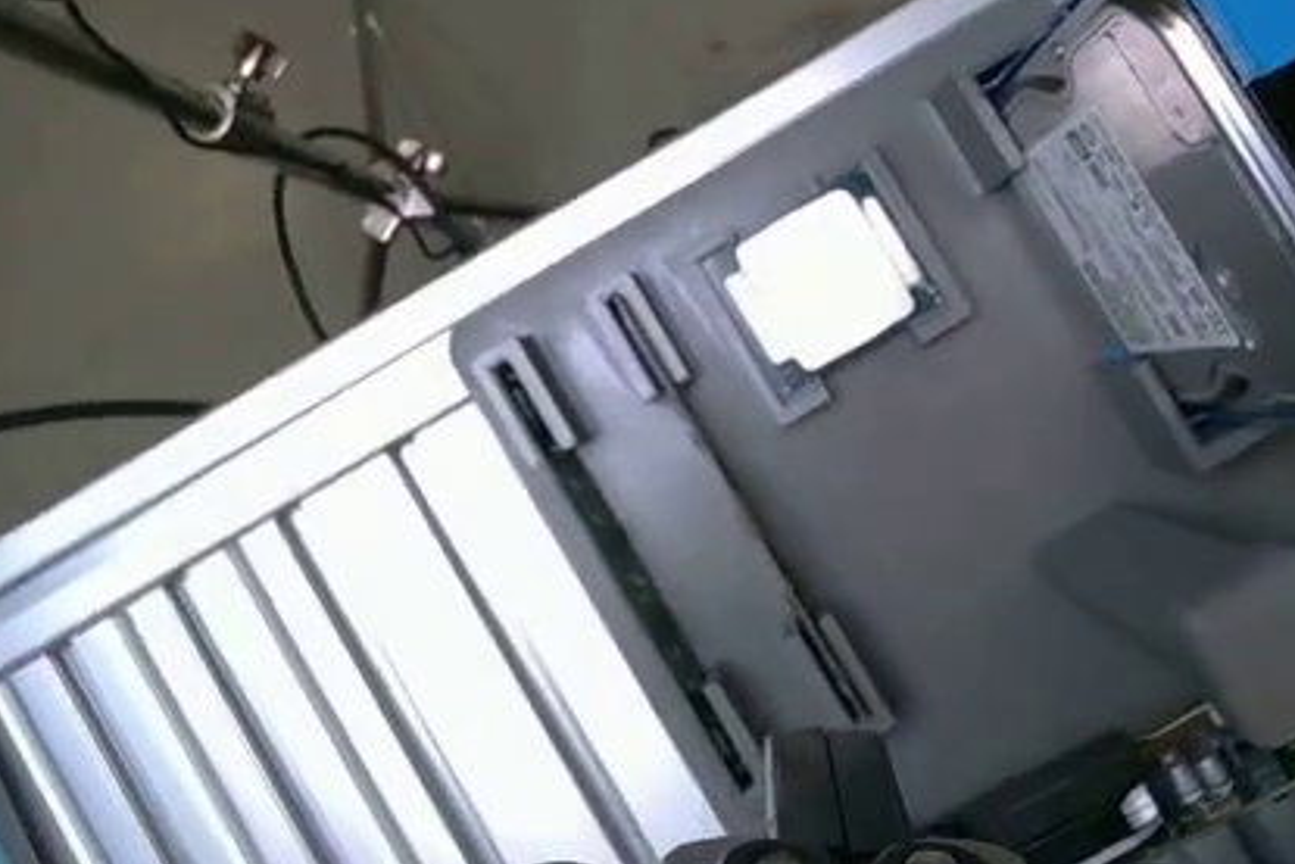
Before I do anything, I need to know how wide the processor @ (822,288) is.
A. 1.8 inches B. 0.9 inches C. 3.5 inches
A
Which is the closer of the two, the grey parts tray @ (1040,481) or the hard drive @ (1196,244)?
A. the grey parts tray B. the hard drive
B
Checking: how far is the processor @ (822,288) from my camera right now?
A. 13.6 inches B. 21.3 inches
A
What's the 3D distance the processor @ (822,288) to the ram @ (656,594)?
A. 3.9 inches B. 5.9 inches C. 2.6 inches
A
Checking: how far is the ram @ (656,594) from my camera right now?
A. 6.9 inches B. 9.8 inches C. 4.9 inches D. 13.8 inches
D
